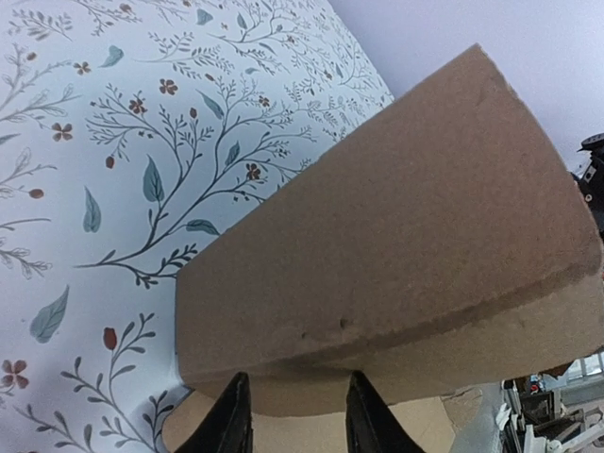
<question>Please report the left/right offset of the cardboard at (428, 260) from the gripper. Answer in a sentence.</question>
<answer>The side offset from the fingertips to the cardboard at (428, 260) works out to 0.030 m to the right.</answer>
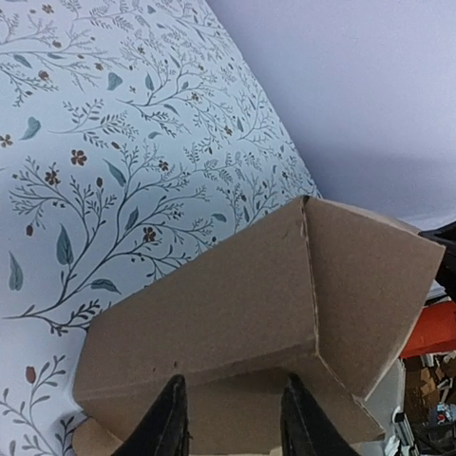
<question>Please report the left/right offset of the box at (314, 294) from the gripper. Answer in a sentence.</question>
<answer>The side offset from the fingertips to the box at (314, 294) works out to 0.025 m to the right.</answer>
